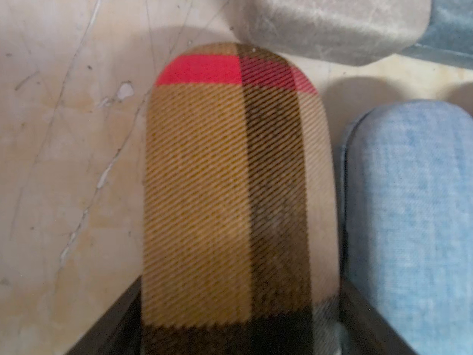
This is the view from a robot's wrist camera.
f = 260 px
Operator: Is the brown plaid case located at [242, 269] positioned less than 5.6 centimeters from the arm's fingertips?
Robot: Yes.
